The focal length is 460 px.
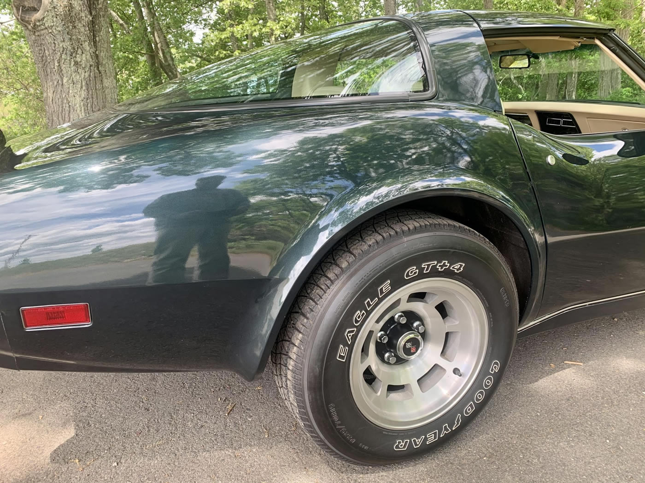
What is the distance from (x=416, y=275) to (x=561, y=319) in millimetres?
883

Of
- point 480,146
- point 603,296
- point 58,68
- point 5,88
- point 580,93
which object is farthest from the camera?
point 5,88

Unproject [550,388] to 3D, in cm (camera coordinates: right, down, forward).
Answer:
(100, 65, 203)

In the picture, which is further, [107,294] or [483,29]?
[483,29]

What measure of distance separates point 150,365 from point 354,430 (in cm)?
68

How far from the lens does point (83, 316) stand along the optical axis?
4.09ft

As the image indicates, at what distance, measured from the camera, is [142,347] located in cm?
135

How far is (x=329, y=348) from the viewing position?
4.56ft

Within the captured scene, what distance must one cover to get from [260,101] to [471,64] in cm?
80

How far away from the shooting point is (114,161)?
129 centimetres

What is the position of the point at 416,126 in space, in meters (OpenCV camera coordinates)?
(0.31, -0.38, 1.51)

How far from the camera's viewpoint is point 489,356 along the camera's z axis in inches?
67.7

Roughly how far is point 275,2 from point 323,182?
523 inches

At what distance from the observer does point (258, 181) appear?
130cm

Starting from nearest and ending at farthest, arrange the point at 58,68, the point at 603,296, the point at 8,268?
the point at 8,268 < the point at 603,296 < the point at 58,68

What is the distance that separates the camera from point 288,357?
1.45 meters

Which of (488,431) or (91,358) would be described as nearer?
(91,358)

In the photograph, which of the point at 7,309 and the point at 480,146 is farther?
the point at 480,146

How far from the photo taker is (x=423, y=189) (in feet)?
4.75

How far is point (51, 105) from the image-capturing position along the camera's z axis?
4.20 metres

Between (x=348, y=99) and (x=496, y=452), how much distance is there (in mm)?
1393

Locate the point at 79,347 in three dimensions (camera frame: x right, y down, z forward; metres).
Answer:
(-0.69, 0.30, 1.30)

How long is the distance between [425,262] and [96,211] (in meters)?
0.97
